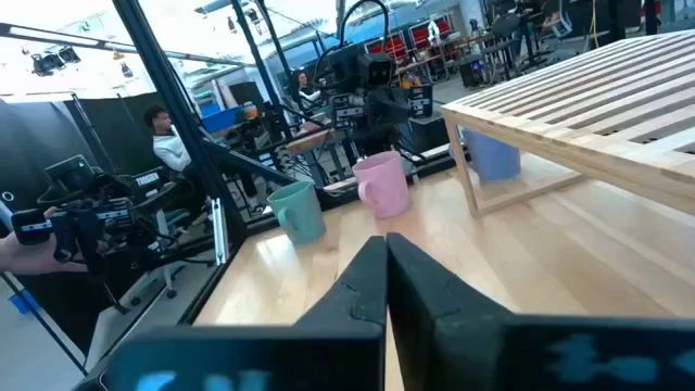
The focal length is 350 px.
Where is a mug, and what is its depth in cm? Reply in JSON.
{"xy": [293, 201], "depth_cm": 61.7}
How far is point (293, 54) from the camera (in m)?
3.255
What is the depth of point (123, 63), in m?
3.354
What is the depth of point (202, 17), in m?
3.949
